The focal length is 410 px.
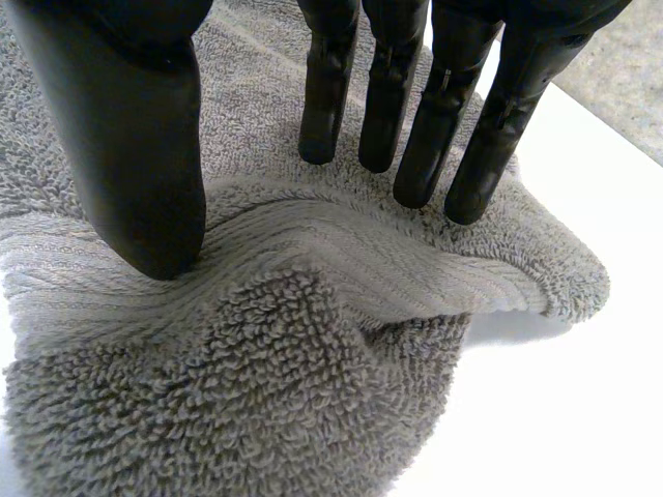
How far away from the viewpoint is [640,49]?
522 millimetres

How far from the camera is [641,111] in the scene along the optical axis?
0.540 meters

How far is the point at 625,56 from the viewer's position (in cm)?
53.5

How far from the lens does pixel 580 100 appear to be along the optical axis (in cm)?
58.3

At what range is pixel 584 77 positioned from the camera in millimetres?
571

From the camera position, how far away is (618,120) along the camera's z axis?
0.559 m
